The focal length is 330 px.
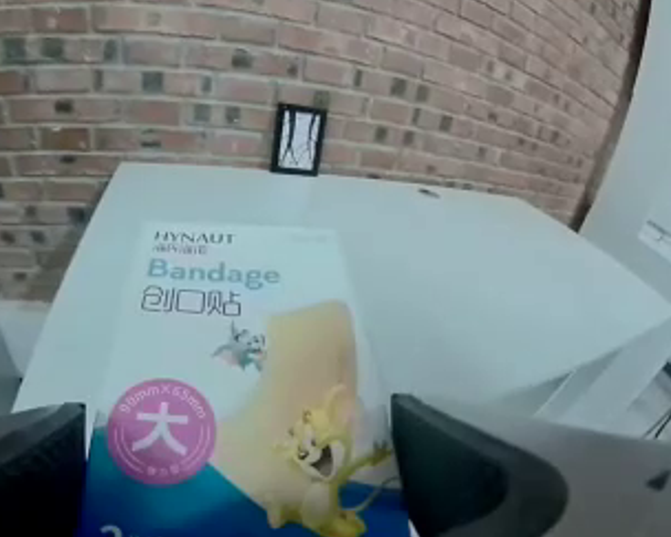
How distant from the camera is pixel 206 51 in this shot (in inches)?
20.81

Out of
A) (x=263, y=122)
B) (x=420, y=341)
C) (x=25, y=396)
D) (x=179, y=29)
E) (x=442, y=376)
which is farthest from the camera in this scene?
(x=263, y=122)

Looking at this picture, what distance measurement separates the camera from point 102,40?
1.395 ft

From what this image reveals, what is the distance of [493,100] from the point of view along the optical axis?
0.898 metres

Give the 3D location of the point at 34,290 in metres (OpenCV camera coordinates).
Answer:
(-0.743, 0.072, 0.619)

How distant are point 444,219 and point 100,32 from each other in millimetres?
781

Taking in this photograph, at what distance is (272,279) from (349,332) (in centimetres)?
3.0

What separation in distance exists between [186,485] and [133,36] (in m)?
0.690

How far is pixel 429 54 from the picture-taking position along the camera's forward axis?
0.736 m

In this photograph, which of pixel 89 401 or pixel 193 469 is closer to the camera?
pixel 193 469

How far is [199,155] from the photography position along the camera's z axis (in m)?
0.639

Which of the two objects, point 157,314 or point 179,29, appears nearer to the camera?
point 157,314

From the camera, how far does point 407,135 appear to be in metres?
0.840

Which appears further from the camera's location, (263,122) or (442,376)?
(263,122)

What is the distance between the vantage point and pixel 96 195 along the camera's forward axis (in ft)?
1.895

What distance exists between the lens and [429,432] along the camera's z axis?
82 mm

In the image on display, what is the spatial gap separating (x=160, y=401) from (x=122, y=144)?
2.186ft

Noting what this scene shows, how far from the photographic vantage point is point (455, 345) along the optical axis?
373mm

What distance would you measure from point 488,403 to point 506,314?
0.597ft

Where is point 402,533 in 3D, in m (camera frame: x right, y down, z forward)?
(0.021, 0.069, 0.079)

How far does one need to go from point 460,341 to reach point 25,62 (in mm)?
827

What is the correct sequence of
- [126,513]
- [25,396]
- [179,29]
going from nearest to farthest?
[126,513]
[25,396]
[179,29]

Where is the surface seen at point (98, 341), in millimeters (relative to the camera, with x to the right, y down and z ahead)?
(-194, 66, 231)
